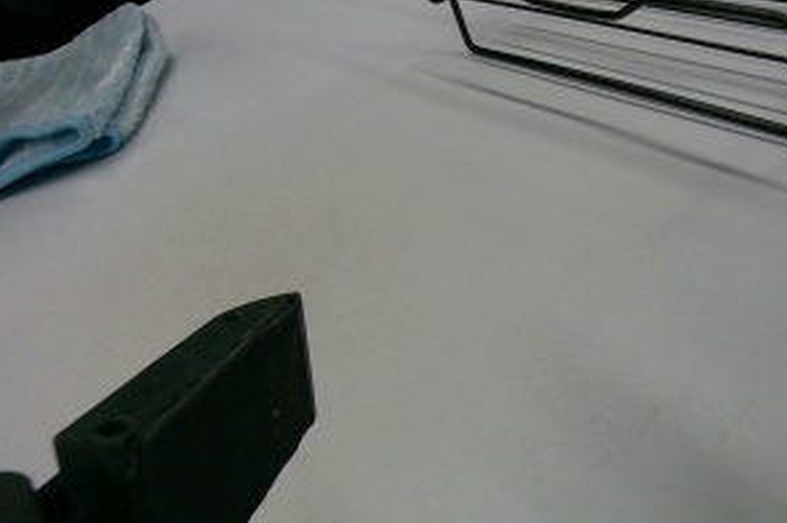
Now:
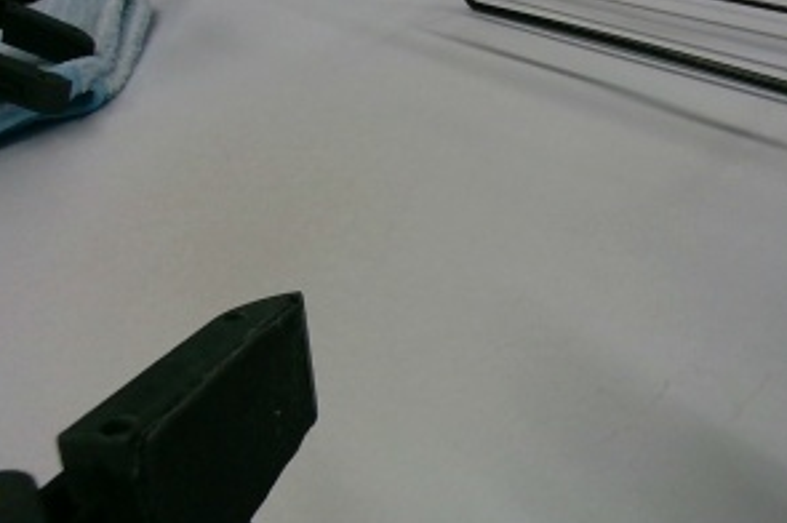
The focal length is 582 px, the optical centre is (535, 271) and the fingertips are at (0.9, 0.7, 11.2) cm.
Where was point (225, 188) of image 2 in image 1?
[235, 226]
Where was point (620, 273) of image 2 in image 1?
[612, 304]
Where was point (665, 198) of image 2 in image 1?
[655, 232]
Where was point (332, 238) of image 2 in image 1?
[337, 272]
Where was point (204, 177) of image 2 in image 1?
[215, 216]
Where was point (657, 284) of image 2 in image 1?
[647, 314]
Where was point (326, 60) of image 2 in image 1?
[334, 102]
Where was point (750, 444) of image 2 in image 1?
[738, 467]
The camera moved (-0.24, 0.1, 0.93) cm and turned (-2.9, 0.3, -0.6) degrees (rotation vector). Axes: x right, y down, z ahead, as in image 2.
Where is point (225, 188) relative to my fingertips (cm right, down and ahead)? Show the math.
Match in image 1: (235, 226)
Lens distortion: small
With the camera's turn undone = (235, 226) rotated by (2.9, -0.3, 0.6) degrees = (230, 193)
Shift in x = 230 - 225 = 5 px, too small to triangulate
Estimated depth ~ 25.4 cm
Right of the camera = (x - centre x) * depth / focal length = (225 - 535) * 25.4 / 582 = -13.5 cm
Down from the camera = (y - centre y) * depth / focal length = (188 - 271) * 25.4 / 582 = -3.6 cm
Offset = (right, down, depth) - fingertips = (-13.5, -3.6, 25.4) - (0.9, 0.7, 11.2) = (-14.4, -4.3, 14.2) cm
Would closing now pinch that exact spot? no
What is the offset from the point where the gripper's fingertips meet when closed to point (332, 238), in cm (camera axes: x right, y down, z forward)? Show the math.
Match in image 1: (337, 272)
Lens distortion: small
With the camera's turn undone = (337, 272) rotated by (2.9, -0.3, 0.6) degrees = (333, 240)
Shift in y = 240 - 238 = 2 px, too small to triangulate
Estimated depth ~ 21.8 cm
Right of the camera = (x - centre x) * depth / focal length = (332 - 535) * 21.8 / 582 = -7.6 cm
Down from the camera = (y - centre y) * depth / focal length = (238 - 271) * 21.8 / 582 = -1.2 cm
Offset = (right, down, depth) - fingertips = (-7.6, -1.2, 21.8) - (0.9, 0.7, 11.2) = (-8.5, -1.9, 10.6) cm
Would closing now pinch that exact spot? no
